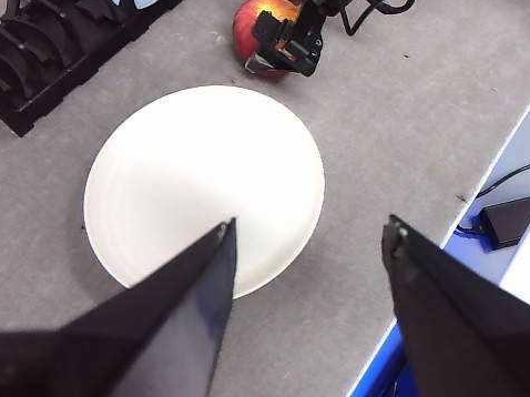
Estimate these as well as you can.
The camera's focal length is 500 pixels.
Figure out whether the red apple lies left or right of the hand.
left
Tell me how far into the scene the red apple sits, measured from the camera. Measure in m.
0.470
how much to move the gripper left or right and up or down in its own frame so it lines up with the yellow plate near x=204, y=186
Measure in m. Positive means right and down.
[-0.095, 0.131]
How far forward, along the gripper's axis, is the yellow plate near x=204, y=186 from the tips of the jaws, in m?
0.287
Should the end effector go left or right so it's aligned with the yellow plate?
left
